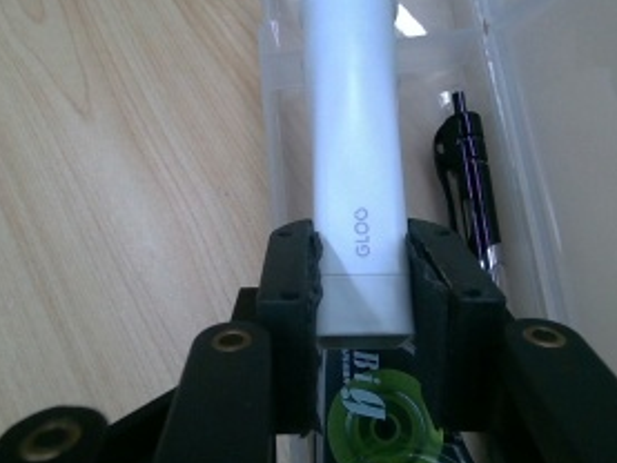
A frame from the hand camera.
The black pen at [471, 174] lies at roughly 15cm from the camera.
The range from the camera to the spot at pixel [134, 348] is 16cm.
Straight-line distance, the white glue stick at [357, 145] to the black pen at [471, 174]: 7cm.
The white glue stick at [357, 145] lies at roughly 10cm from the camera.
Between the spot at pixel [506, 377] and the spot at pixel [145, 377], the lens is nearest to the spot at pixel [506, 377].
Seen from the camera, the spot at pixel [181, 63] lies at a depth of 18cm.
Measured from the camera, the spot at pixel [154, 27] is 18cm away.
The actual distance between the spot at pixel [154, 27] and the spot at pixel [348, 127] is close to 12cm.
